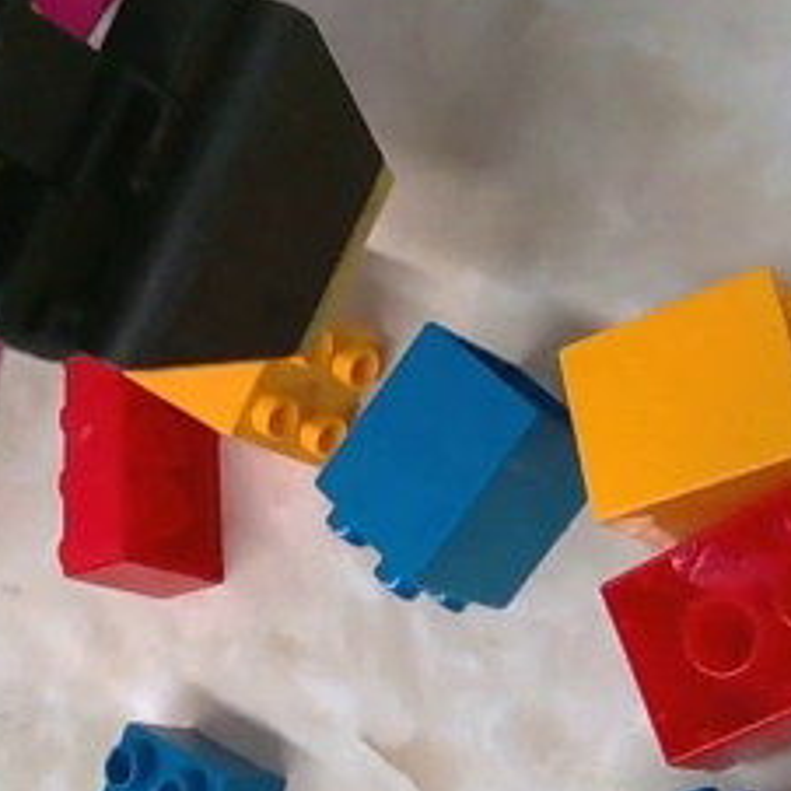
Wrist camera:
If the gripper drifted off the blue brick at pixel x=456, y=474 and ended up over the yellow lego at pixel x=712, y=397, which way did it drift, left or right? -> Right
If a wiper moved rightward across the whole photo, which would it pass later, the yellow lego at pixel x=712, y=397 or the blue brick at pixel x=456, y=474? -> The yellow lego
